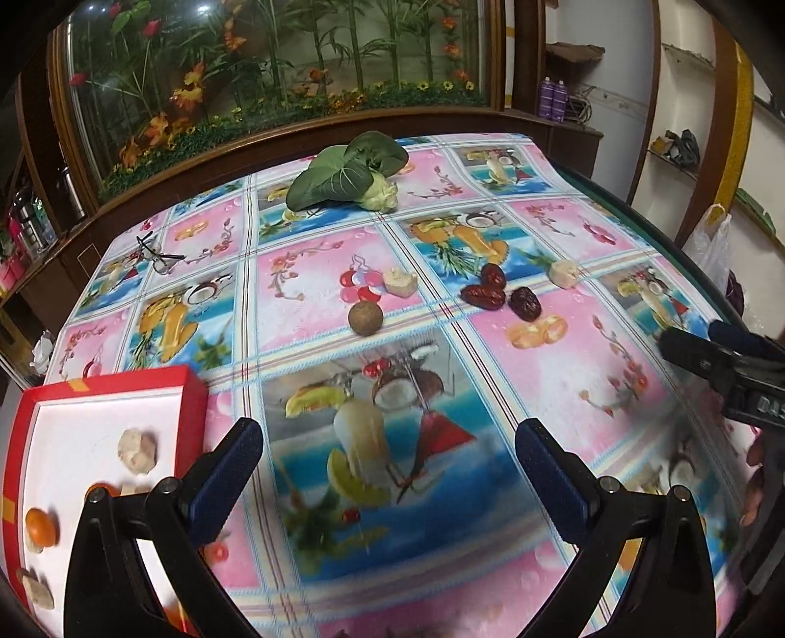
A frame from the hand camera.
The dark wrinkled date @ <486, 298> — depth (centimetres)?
19.5cm

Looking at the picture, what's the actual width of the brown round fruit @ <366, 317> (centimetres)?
2.2cm

